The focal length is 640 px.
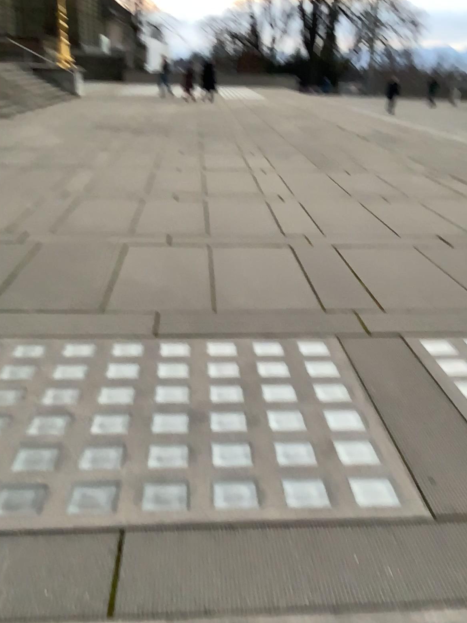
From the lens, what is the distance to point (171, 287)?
4509 mm

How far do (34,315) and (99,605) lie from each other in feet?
7.93

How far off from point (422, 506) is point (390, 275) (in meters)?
2.72

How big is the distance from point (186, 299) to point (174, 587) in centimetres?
254

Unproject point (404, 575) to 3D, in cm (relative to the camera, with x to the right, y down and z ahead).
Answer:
(55, 84, 201)

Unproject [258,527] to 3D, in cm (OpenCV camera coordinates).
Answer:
(9, 75, 218)

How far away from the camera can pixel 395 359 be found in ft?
11.5

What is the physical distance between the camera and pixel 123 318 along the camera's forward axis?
3971mm

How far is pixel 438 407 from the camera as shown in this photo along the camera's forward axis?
3.02 meters

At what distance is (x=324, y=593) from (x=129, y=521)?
2.30 feet

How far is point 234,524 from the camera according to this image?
2.19 metres

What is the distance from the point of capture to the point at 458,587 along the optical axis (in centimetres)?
196

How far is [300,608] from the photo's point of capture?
1.88 meters

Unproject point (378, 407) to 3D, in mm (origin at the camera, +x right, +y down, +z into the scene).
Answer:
(682, 454, 2991)

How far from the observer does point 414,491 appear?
7.87ft

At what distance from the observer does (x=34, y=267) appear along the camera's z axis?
4830 mm
